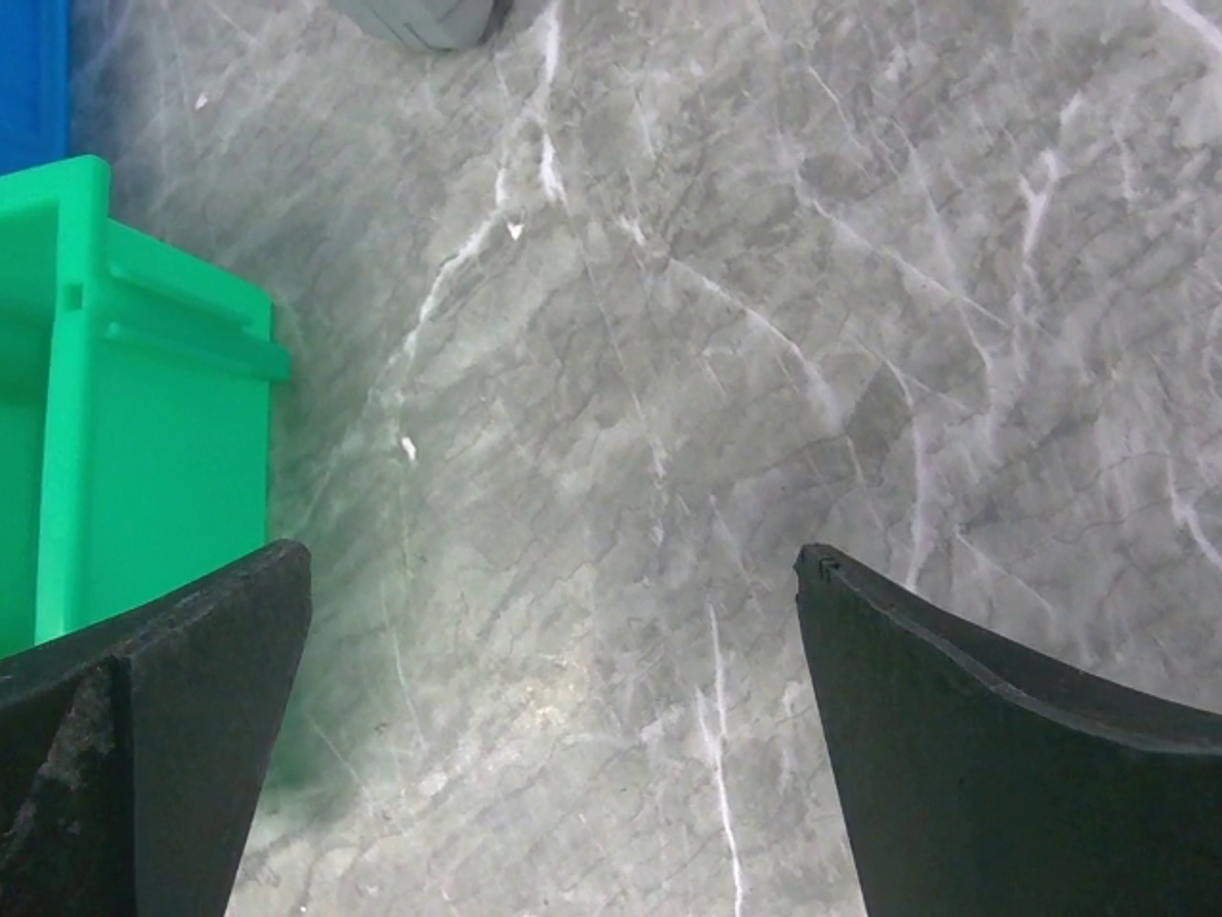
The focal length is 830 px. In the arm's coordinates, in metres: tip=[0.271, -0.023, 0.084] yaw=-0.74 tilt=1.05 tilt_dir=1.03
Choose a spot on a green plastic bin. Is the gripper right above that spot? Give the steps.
Green plastic bin: at (21, 367)
Where the gripper would land: (653, 565)
Gap right in the image ≈ -0.218 m
Gap up in the image ≈ 0.068 m
Image right, in the arm's axes = (cos(yaw), sin(yaw)) = (cos(-0.74), sin(-0.74)) = (0.738, -0.674)
Image up, in the arm's axes = (-sin(yaw), cos(yaw)) = (0.674, 0.738)
Move = gap right · image right + gap up · image up = -0.218 · (0.738, -0.674) + 0.068 · (0.674, 0.738) = (-0.115, 0.197) m
Goal = tip + move = (0.271, -0.023) + (-0.115, 0.197) = (0.156, 0.174) m
Length of the move = √((-0.115)² + 0.197²) = 0.228 m
Lined up (within 0.02 m)? 0.228 ≥ 0.02, so no
